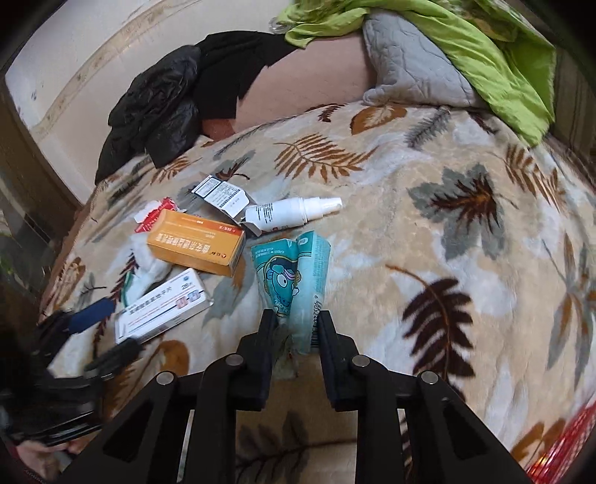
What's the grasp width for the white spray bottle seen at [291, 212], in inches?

1.2 in

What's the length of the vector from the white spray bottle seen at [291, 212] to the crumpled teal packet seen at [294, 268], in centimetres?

10.3 cm

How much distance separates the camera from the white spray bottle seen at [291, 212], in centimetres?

22.3 cm

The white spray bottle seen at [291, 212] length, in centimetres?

10.3 cm

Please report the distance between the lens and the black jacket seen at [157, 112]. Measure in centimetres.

41.4 cm

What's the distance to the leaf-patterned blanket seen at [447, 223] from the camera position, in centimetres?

18.3 cm

